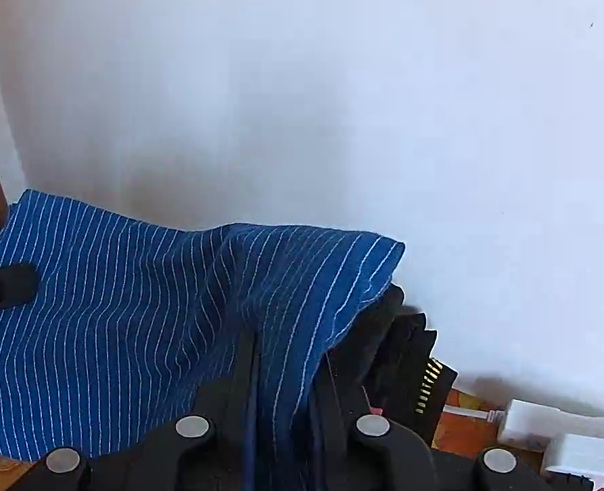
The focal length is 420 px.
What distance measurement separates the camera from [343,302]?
4.14 inches

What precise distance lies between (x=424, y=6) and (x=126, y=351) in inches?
10.70

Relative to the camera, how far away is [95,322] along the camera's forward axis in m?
0.168

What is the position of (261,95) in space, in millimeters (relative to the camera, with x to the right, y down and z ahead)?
(-36, -139, 368)

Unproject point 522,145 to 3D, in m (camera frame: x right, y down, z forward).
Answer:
(0.148, -0.066, 0.245)

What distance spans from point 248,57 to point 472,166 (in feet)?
0.728

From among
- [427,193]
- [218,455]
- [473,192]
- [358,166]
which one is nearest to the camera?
[218,455]

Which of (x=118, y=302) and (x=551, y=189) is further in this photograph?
(x=551, y=189)

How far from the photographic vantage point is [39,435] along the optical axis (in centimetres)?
13.8

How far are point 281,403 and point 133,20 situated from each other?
512 mm

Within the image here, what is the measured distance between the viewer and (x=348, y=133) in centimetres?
33.0

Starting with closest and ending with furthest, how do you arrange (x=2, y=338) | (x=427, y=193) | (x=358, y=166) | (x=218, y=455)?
(x=218, y=455) < (x=2, y=338) < (x=427, y=193) < (x=358, y=166)

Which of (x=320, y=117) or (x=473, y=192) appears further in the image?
(x=320, y=117)

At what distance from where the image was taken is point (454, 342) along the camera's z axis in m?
0.352

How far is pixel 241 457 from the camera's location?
7.3cm

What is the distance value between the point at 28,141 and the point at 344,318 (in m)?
1.239

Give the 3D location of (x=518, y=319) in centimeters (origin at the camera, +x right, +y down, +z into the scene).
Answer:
(17.6, 6.0, 30.2)

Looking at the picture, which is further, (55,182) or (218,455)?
(55,182)

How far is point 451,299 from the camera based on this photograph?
0.337m

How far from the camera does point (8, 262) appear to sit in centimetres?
16.4

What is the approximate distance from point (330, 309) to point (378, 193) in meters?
0.250

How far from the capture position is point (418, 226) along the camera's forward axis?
0.328 metres

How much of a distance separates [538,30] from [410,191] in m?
0.159
